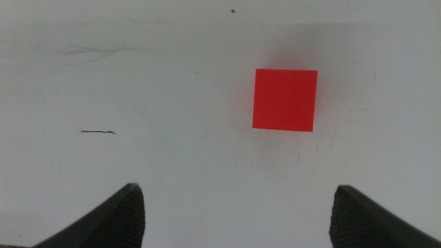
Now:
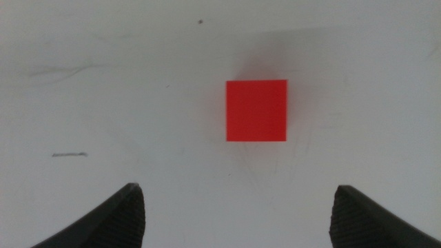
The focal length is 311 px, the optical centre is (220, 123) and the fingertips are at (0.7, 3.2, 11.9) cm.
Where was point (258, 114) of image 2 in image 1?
[286, 103]
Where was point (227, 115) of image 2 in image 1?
[255, 102]
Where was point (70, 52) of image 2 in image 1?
[105, 34]
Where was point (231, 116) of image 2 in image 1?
[259, 103]
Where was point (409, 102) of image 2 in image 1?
[438, 102]
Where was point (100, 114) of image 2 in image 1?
[129, 95]
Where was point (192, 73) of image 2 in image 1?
[222, 60]
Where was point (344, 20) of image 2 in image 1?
[377, 16]
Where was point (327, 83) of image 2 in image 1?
[357, 78]
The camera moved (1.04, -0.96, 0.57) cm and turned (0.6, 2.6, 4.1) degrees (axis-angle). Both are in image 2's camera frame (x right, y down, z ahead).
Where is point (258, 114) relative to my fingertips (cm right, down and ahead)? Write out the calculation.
In image 1: (286, 103)
Lens distortion: small
With the camera's turn undone = (286, 103) rotated by (-0.6, -2.6, -4.1) degrees = (270, 102)
Disparity in x = 270 - 258 = 12 px
Pixels from centre = 270 - 220 = 50 px
Depth = (focal length * move right - pixels from centre * move ahead) / disparity = (311 * 1.04 - 50 * 0.57) / 12 = (323.44 - 28.5) / 12 = 294.94 / 12 = 24.6 cm
Right of the camera = (x - centre x) * depth / focal length = (258 - 220) * 24.6 / 311 = 3.0 cm
Down from the camera = (y - centre y) * depth / focal length = (114 - 123) * 24.6 / 311 = -0.7 cm
From the fingertips = (right, down, depth) - fingertips = (3.0, -0.7, 24.6) - (0.7, 3.2, 11.9) = (2.3, -3.9, 12.7) cm
Would closing now pinch that exact spot? no
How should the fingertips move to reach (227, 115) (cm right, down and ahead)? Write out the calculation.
In image 1: (255, 102)
Lens distortion: small
With the camera's turn undone = (255, 102) rotated by (-0.6, -2.6, -4.1) degrees = (239, 103)
Disparity in x = 239 - 227 = 12 px
Pixels from centre = 239 - 220 = 19 px
Depth = (focal length * move right - pixels from centre * move ahead) / disparity = (311 * 1.04 - 19 * 0.57) / 12 = (323.44 - 10.83) / 12 = 312.61 / 12 = 26.1 cm
Right of the camera = (x - centre x) * depth / focal length = (227 - 220) * 26.1 / 311 = 0.6 cm
Down from the camera = (y - centre y) * depth / focal length = (115 - 123) * 26.1 / 311 = -0.7 cm
From the fingertips = (right, down, depth) - fingertips = (0.6, -0.7, 26.1) - (0.7, 3.2, 11.9) = (-0.1, -3.9, 14.2) cm
Would closing now pinch that exact spot? no
